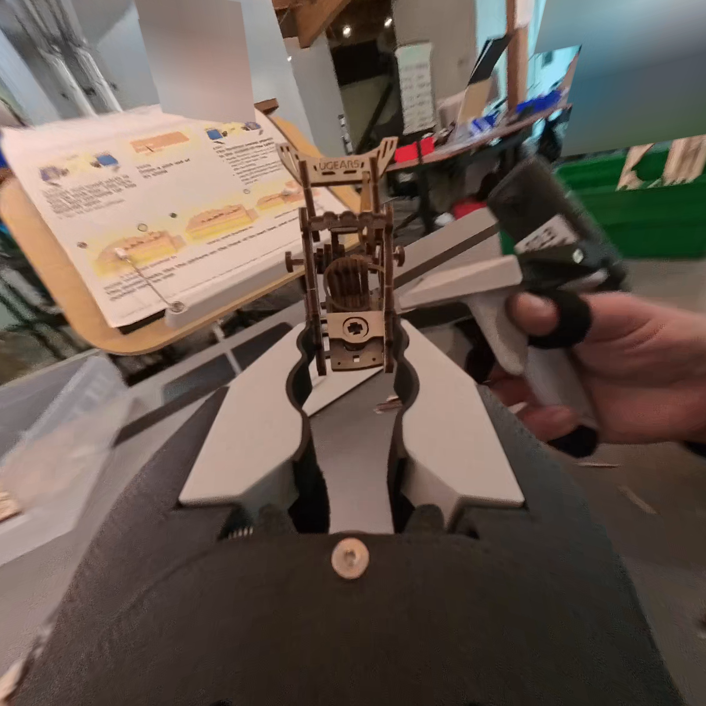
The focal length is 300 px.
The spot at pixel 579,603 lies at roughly 4.7 cm from the camera.
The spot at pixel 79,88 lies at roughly 291.8 cm from the camera.
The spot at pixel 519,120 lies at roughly 249.7 cm from the camera.
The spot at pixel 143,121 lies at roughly 36.2 cm from the camera.
